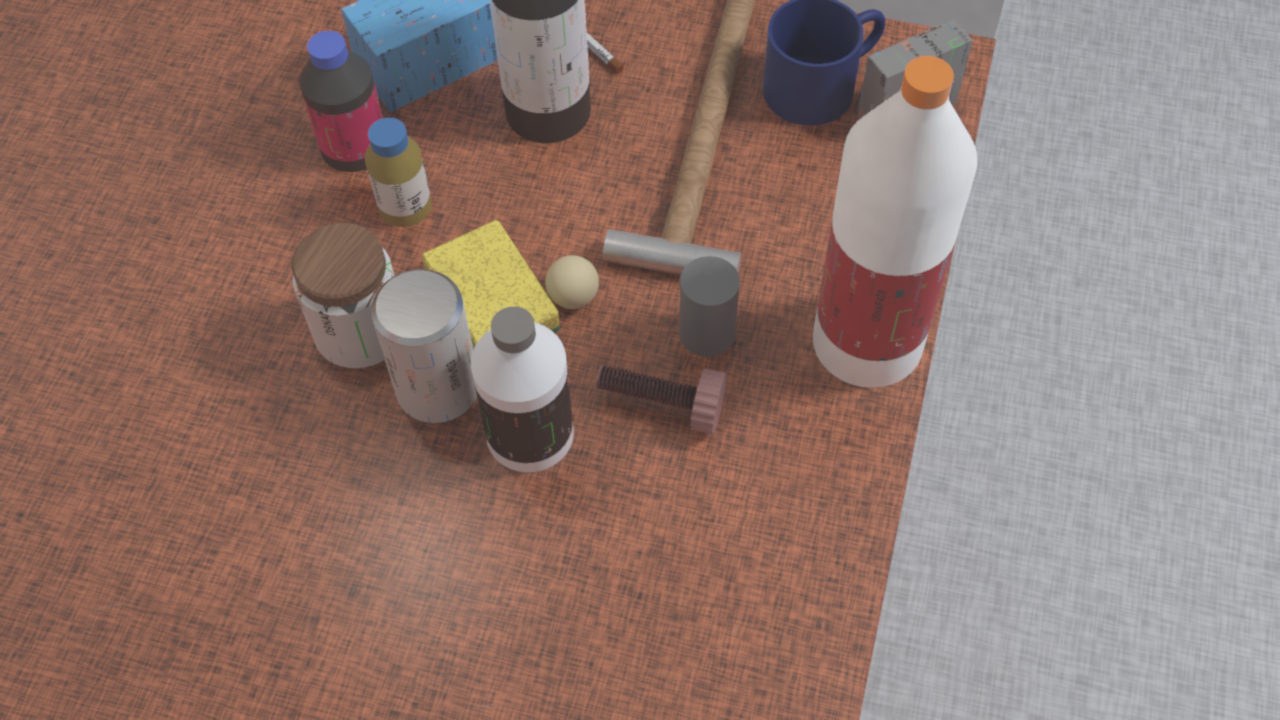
lens-to-can at (426, 344) distance ... 103 cm
camera-nearest of the spot at (318, 140) and the spot at (333, 283) ... the spot at (333, 283)
distant one of the bolt at (672, 393), the spot at (953, 331) ... the spot at (953, 331)
the bottle at (523, 392) depth from viewpoint ... 102 cm
